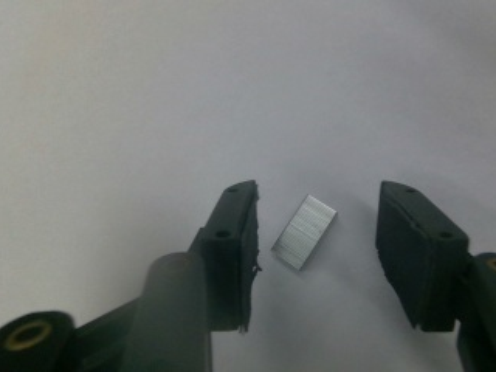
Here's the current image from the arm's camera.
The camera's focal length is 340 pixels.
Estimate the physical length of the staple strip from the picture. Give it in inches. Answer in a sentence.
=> I'd put the staple strip at 1.0 inches.
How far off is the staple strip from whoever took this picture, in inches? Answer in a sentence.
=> It's about 4.8 inches away.
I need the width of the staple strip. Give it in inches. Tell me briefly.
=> The staple strip: about 0.5 inches.
